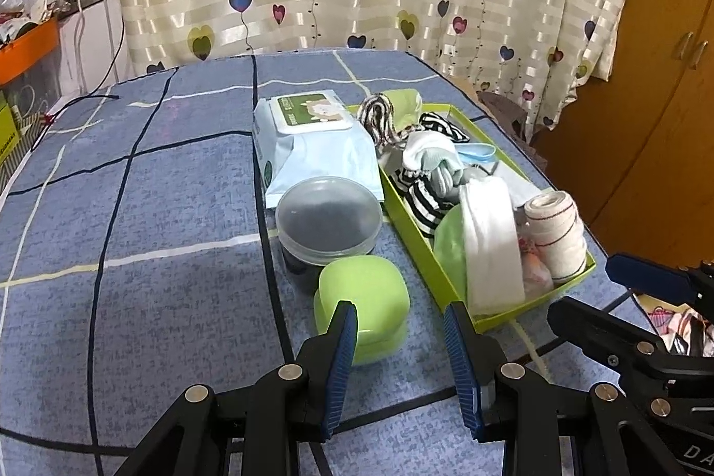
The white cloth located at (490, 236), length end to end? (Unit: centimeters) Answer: 10.3
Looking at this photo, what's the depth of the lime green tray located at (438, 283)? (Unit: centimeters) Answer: 22.6
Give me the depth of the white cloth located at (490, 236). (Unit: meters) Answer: 0.232
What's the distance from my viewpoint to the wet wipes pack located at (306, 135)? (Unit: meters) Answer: 0.234
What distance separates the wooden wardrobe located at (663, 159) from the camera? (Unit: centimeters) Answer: 68.2
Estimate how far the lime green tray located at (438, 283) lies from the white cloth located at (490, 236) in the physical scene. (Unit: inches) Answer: 2.1
